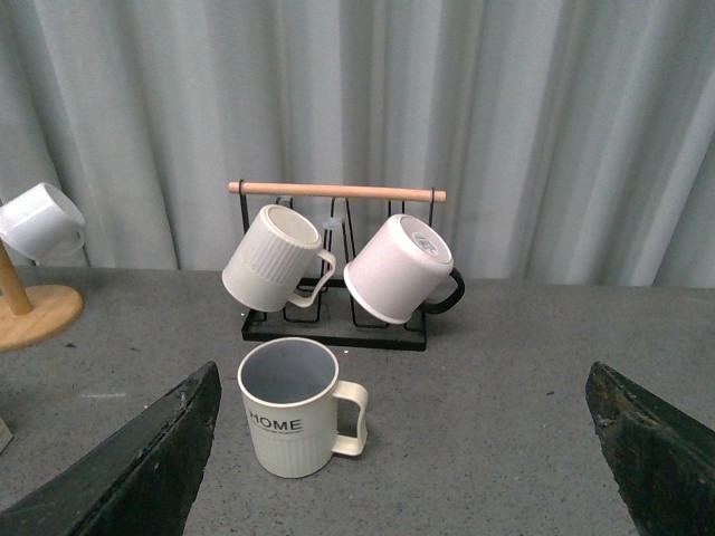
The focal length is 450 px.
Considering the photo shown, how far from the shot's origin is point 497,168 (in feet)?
2.051

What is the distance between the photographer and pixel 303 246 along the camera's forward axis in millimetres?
467

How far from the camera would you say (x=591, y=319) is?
60.3 centimetres

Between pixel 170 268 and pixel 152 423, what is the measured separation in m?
0.687

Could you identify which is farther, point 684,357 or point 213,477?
point 684,357

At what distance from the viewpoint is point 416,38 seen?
0.541 meters

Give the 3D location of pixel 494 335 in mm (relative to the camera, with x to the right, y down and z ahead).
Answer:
(174, 79, 568)

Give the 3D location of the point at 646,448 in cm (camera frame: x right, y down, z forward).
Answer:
(5.2, 3.2, 8.0)

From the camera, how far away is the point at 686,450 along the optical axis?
0.071 meters

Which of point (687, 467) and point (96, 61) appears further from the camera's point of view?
point (96, 61)

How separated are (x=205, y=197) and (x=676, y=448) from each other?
65.5 cm

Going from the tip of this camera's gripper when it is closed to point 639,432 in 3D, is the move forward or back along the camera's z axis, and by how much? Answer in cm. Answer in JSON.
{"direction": "back", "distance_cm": 1.9}

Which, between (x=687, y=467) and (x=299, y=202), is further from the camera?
(x=299, y=202)

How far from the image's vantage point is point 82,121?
1.851 ft

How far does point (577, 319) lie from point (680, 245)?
9.10 inches

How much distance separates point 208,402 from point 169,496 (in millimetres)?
19

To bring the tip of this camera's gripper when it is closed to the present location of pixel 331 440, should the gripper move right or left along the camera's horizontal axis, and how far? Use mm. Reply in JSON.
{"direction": "left", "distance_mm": 32}

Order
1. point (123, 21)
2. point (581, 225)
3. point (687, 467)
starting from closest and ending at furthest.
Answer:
point (687, 467), point (123, 21), point (581, 225)

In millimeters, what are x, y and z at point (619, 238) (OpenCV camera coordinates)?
(403, -54, 682)

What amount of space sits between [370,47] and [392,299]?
1.103 feet

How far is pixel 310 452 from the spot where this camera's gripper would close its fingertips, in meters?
0.307

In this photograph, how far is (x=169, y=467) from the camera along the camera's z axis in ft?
0.253

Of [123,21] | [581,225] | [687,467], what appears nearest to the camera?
[687,467]

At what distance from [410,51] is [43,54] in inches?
18.06

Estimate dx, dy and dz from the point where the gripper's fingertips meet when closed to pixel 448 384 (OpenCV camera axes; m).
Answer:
(0.092, 0.101, 0.391)

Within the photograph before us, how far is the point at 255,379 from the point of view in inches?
15.56

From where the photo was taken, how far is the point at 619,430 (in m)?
0.087
